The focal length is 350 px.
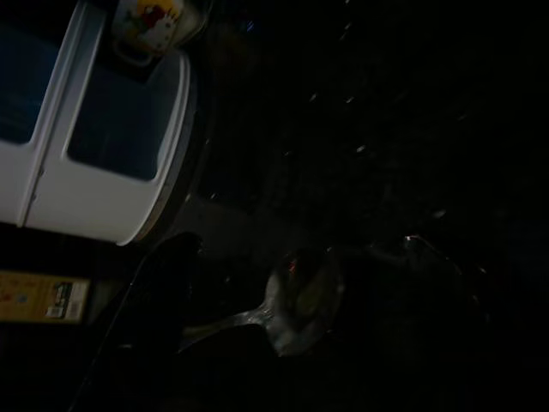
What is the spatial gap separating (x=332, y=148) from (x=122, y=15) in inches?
13.42

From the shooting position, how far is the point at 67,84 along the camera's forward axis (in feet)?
0.916

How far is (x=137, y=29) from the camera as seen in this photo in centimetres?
39.5

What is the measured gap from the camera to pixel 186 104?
1.122 feet

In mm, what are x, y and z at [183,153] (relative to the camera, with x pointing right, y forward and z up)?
(-90, 338, 49)

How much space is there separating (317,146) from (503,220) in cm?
10.1

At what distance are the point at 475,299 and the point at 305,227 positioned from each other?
0.295 ft

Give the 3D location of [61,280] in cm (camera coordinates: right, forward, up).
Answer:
(-31.8, 51.5, -11.4)

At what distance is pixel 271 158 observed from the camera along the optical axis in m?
0.212

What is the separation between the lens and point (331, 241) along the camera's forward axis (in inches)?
5.61

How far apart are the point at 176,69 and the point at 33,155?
167mm

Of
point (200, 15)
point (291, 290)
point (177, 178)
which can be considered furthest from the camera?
point (200, 15)

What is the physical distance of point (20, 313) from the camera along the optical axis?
0.483m

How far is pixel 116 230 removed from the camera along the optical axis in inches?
14.12

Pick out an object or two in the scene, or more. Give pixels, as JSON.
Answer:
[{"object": "spoon bowl", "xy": [300, 297]}]

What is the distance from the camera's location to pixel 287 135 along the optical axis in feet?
0.663

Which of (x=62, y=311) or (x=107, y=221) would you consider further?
(x=62, y=311)

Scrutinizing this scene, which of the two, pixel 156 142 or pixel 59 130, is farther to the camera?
pixel 156 142
